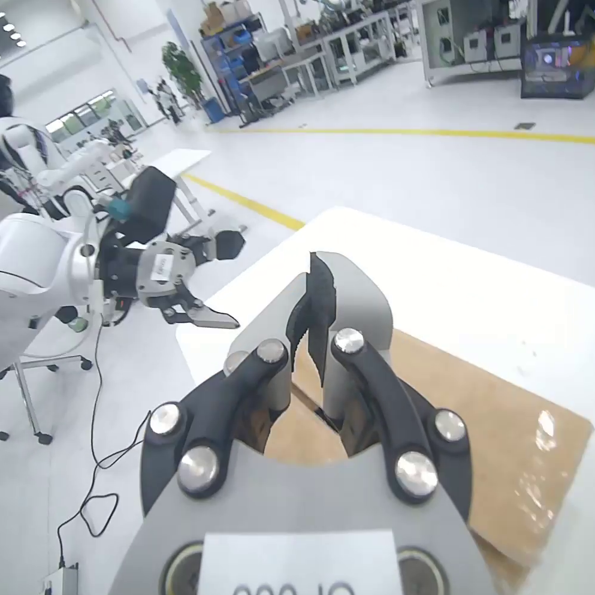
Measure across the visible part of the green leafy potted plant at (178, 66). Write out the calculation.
Actual size ≈ 120.2 cm
Opposite edges: (164, 45), (202, 100)
Size in pixels = √((202 − 164)² + (100 − 45)²) = 67 px
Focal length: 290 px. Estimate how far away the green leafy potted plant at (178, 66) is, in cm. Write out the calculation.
Distance from the camera = focal length × actual size ÷ size in pixels = 290 × 120.2 ÷ 67 = 520.3 cm
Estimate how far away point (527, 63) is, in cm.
204.2
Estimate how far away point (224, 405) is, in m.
0.070
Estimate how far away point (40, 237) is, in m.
0.291
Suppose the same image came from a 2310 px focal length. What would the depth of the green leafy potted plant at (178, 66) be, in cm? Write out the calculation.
Distance from the camera = focal length × actual size ÷ size in pixels = 2310 × 120.2 ÷ 67 = 4144.2 cm
